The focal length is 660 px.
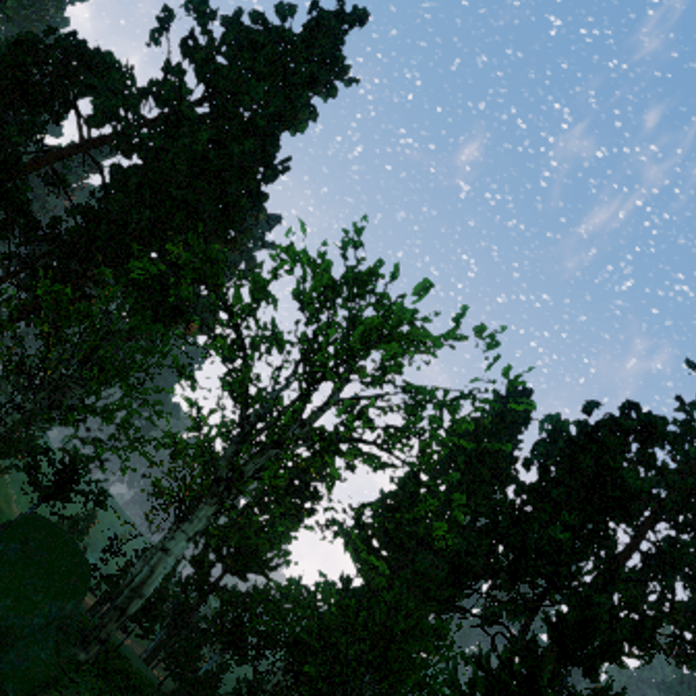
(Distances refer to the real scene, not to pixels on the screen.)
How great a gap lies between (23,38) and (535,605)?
140ft

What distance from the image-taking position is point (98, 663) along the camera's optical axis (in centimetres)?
2526

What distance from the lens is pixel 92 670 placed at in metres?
24.0

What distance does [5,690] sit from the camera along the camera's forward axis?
18086mm

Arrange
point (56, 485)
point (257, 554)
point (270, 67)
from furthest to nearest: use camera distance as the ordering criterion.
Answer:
1. point (257, 554)
2. point (270, 67)
3. point (56, 485)

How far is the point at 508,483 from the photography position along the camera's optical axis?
5948cm

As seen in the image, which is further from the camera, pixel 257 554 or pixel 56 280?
pixel 257 554

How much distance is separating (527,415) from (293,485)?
2362cm

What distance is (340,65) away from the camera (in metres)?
51.4

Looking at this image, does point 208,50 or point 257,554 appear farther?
point 257,554

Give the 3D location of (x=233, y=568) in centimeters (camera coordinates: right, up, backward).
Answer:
(-1069, -2048, -5957)

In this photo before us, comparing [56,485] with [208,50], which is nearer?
[56,485]

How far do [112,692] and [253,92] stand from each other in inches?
1402

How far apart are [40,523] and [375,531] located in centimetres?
3488

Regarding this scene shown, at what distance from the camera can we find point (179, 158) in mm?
41288

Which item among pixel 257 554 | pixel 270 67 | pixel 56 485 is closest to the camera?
pixel 56 485

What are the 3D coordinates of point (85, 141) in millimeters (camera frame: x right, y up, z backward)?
(-16299, 12602, -41350)

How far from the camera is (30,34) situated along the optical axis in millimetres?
40128

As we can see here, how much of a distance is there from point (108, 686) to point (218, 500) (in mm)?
8077

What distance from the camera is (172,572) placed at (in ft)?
180

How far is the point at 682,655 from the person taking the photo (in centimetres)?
4480

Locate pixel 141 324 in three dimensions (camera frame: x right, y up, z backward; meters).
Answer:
(-9.96, 1.05, -31.66)

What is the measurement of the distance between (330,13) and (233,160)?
16.1m
